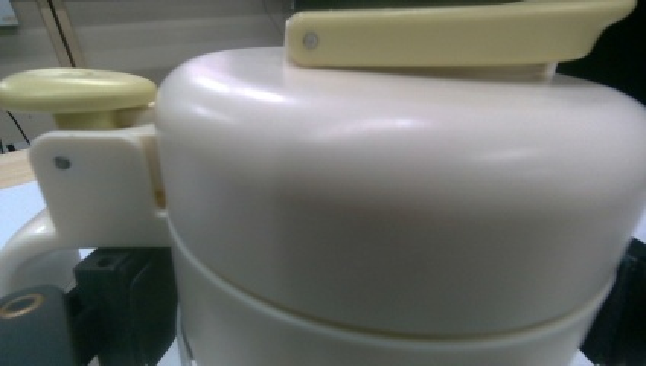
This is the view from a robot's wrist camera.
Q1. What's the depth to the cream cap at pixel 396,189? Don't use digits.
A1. four centimetres

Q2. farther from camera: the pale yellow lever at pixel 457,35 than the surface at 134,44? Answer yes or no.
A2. no

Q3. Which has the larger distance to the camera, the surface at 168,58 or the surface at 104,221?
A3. the surface at 168,58

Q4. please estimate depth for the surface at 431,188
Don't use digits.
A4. four centimetres

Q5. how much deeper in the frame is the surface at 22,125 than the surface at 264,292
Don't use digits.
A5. ninety-eight centimetres

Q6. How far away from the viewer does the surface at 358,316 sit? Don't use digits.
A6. five centimetres

